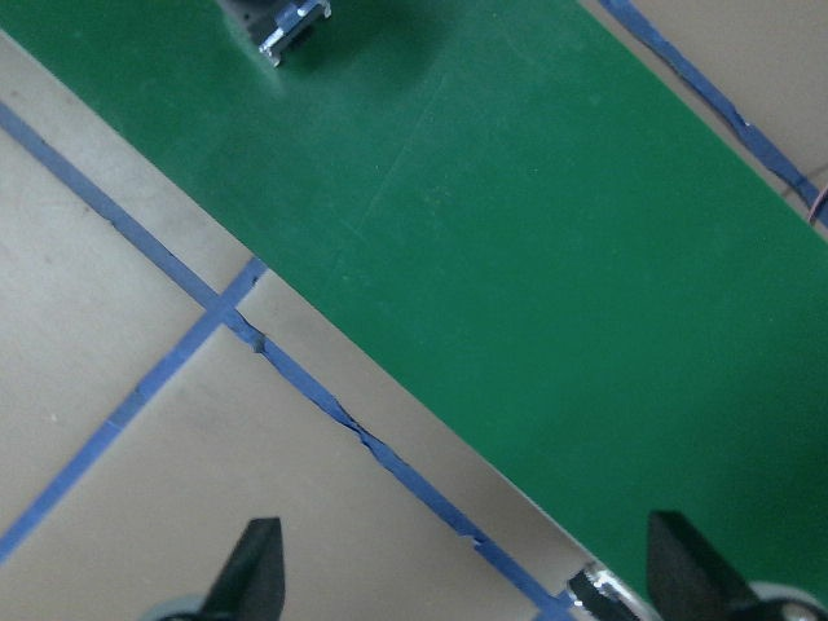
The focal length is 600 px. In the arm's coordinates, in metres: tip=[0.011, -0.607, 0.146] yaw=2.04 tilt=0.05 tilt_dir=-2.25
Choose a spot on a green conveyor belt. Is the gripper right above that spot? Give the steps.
Green conveyor belt: at (470, 177)
Spot straight below the gripper: (451, 449)
Gap right in the image ≈ 0.009 m
Gap up in the image ≈ 0.105 m
Image right, in the arm's axes = (cos(yaw), sin(yaw)) = (cos(2.04), sin(2.04)) = (-0.452, 0.892)
Image up, in the arm's axes = (-sin(yaw), cos(yaw)) = (-0.892, -0.452)
Move = gap right · image right + gap up · image up = 0.009 · (-0.452, 0.892) + 0.105 · (-0.892, -0.452) = (-0.098, -0.039) m
Target = tip + move = (0.011, -0.607) + (-0.098, -0.039) = (-0.087, -0.646) m
Length of the move = √((-0.098)² + (-0.039)²) = 0.105 m
Lined up (within 0.02 m)? 0.105 ≥ 0.02, so no
